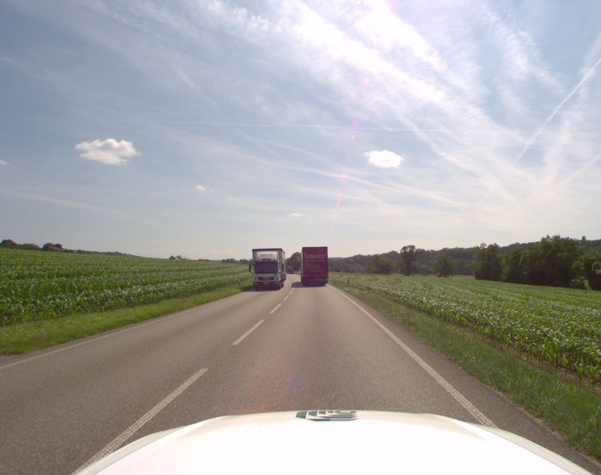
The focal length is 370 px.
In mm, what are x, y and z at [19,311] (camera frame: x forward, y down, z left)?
(12540, 2405, 9121)

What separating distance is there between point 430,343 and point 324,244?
96.1 ft

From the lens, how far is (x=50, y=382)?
17.9ft

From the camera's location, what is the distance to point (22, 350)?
26.0 ft

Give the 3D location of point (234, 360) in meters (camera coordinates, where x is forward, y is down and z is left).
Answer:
(6.42, 2.12, 1.13)

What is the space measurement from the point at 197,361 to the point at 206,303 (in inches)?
505

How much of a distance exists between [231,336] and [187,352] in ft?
5.73

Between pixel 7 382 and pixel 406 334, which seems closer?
pixel 7 382

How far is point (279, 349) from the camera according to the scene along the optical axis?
7186 millimetres

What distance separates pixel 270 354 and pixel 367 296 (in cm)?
1244

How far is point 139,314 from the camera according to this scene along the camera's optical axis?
13.1m

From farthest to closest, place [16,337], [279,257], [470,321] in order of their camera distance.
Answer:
[279,257] → [470,321] → [16,337]

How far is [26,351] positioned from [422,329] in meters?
8.66

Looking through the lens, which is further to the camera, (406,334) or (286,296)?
(286,296)

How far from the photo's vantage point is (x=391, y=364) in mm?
5733

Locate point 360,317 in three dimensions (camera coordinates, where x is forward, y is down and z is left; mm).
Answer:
(11783, 2569, -1963)

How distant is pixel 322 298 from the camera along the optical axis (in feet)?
67.2

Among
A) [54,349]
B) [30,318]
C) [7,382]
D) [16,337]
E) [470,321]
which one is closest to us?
[7,382]

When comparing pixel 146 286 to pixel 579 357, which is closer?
pixel 579 357

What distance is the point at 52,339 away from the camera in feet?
28.6

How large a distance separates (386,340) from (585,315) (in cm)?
1540

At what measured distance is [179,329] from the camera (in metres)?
10.3

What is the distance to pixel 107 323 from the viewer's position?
11.1m
